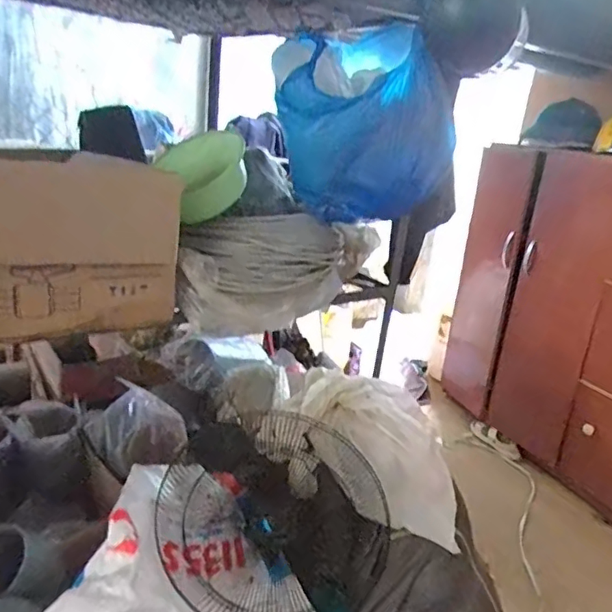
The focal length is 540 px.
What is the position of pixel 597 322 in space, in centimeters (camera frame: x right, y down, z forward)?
(95.9, 5.5, 178.1)

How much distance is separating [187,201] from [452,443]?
1546 mm

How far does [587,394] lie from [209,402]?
1243 mm

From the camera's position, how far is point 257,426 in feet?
4.026

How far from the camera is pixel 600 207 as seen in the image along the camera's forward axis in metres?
1.736

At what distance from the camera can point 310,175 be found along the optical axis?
43.54 inches

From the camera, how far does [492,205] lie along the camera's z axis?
235.0 centimetres

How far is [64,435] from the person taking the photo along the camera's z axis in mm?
1360

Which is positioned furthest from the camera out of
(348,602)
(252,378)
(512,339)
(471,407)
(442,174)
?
(471,407)

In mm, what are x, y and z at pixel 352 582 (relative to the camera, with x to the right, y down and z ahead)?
(88, 526, 1031)

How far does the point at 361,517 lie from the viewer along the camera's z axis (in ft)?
3.627

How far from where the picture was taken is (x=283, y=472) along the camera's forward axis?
1.158 metres

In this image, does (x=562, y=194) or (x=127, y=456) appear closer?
(x=127, y=456)

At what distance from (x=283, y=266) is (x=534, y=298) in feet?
4.069

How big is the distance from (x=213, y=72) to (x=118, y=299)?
1.391 metres

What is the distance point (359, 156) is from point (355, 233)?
250mm

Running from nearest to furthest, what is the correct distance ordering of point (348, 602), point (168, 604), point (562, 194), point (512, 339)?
point (168, 604) < point (348, 602) < point (562, 194) < point (512, 339)

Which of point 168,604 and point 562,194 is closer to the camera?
point 168,604

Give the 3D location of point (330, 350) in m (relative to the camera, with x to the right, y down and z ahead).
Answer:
(0.113, 0.205, 2.516)

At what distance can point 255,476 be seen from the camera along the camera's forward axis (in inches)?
45.29

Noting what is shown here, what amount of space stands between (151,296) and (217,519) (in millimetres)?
459

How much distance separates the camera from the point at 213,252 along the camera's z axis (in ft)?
3.405

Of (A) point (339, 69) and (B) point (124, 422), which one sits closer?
(A) point (339, 69)
